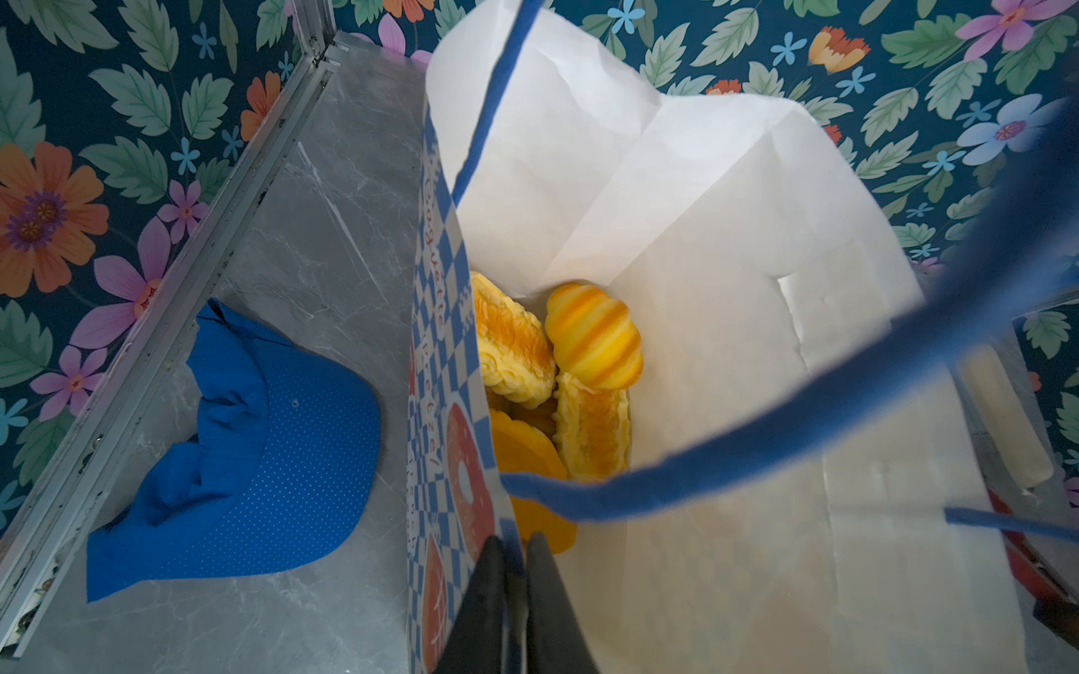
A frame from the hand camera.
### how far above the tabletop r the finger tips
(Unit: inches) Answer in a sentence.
The tool tip's height over the tabletop is 10.5 inches.

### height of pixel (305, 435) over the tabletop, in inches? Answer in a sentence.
Measured up from the tabletop, pixel (305, 435) is at 1.2 inches.

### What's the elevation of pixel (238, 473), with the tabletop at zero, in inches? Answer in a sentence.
Measured up from the tabletop, pixel (238, 473) is at 1.6 inches.

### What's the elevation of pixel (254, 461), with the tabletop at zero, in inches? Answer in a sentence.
Pixel (254, 461) is 1.6 inches above the tabletop.

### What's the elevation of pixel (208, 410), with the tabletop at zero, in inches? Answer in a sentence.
Pixel (208, 410) is 1.7 inches above the tabletop.

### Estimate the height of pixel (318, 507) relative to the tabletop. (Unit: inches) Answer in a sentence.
Measured up from the tabletop, pixel (318, 507) is at 0.8 inches.

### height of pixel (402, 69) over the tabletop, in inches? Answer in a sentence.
Measured up from the tabletop, pixel (402, 69) is at 0.0 inches.

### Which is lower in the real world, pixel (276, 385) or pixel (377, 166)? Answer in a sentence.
The one that's lower is pixel (377, 166).

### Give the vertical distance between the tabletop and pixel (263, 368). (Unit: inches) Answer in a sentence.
Relative to the tabletop, the height of pixel (263, 368) is 1.3 inches.

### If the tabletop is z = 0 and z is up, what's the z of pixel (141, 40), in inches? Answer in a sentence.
Pixel (141, 40) is 4.0 inches above the tabletop.

